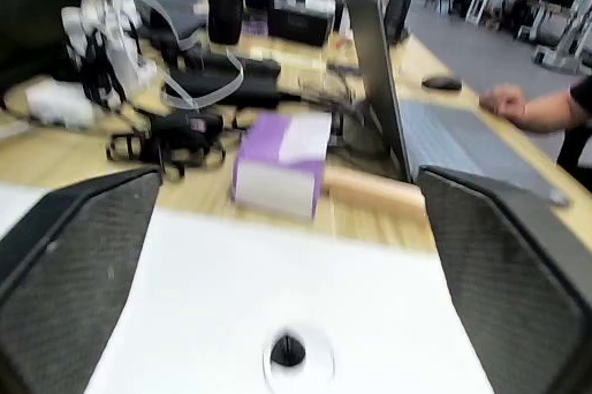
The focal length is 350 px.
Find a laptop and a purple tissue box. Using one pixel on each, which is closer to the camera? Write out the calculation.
Laptop: pixel (424, 135), depth ≈ 63.0 cm
Purple tissue box: pixel (279, 167), depth ≈ 37.4 cm
Comparison: 37.4 < 63.0
Closer to the camera: purple tissue box
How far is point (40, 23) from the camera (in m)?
0.575
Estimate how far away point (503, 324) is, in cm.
6.5
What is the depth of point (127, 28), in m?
0.578
